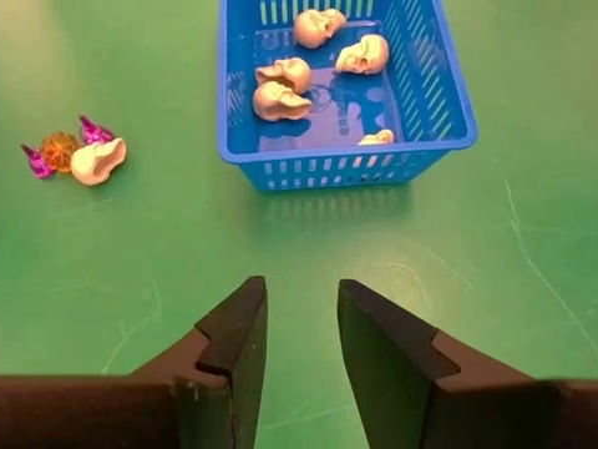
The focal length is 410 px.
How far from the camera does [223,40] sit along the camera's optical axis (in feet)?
0.666

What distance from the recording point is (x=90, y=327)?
202 mm

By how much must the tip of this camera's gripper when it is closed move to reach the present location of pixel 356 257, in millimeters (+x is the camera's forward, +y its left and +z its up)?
(111, -30, 1)

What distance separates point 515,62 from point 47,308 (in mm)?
322

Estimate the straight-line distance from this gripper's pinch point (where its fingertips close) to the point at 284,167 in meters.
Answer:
0.097

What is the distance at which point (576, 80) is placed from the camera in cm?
26.8

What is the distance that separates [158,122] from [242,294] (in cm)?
19.9

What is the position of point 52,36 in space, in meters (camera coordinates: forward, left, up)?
(0.287, 0.186, 0.142)

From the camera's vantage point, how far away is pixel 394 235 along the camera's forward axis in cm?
22.6

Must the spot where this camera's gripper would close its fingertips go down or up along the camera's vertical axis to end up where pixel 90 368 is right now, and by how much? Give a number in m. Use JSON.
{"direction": "down", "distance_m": 0.054}

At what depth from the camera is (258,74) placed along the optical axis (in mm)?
251

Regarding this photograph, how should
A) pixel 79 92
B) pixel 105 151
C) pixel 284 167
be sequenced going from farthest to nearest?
pixel 79 92
pixel 105 151
pixel 284 167

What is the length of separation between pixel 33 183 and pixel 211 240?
12.3 centimetres

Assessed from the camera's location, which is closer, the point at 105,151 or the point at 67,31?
the point at 105,151

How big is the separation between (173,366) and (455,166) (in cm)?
22.1

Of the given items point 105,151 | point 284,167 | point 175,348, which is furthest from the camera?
point 105,151

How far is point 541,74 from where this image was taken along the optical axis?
270 mm

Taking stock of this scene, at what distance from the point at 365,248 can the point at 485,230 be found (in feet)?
0.215

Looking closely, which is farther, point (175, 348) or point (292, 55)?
point (292, 55)

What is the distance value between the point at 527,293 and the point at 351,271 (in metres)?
0.087

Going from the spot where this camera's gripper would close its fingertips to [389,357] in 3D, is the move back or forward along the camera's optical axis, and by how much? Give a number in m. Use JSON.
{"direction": "back", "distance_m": 0.037}

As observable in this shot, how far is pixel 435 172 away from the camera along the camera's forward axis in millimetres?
242

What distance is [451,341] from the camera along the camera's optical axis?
72 mm

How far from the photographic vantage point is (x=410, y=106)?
238mm

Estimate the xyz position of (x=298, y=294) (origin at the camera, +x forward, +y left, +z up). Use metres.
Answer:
(0.212, 0.001, -0.037)

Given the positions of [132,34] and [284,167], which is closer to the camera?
[284,167]

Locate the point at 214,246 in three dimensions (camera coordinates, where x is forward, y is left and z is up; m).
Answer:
(0.223, 0.047, -0.012)
